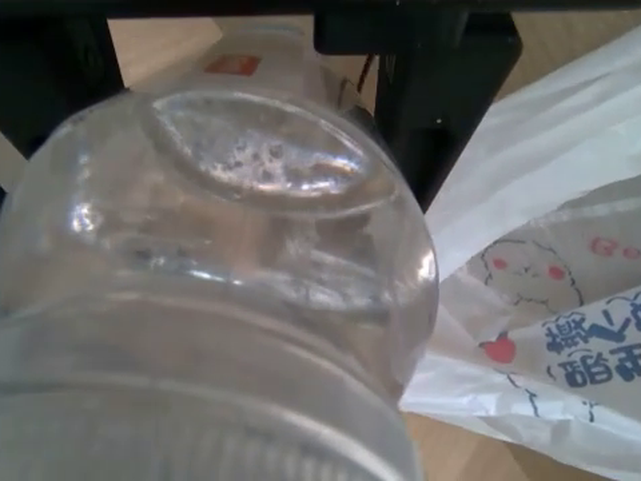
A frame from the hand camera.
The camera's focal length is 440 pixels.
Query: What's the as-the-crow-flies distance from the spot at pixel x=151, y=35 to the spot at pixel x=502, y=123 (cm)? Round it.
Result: 34 centimetres
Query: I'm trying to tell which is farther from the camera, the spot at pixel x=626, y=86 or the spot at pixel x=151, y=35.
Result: the spot at pixel x=151, y=35
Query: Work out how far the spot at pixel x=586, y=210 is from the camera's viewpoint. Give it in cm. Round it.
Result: 32 centimetres
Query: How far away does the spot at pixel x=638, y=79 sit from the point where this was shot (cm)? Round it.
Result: 21 centimetres
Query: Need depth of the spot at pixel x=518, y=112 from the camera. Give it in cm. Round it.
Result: 25 centimetres
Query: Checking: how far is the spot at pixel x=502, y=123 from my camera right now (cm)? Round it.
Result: 25 centimetres
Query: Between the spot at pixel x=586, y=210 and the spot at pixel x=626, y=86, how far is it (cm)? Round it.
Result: 12 centimetres
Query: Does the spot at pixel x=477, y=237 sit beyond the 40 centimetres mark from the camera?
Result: no
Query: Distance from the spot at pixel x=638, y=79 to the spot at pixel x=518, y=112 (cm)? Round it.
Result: 6 centimetres
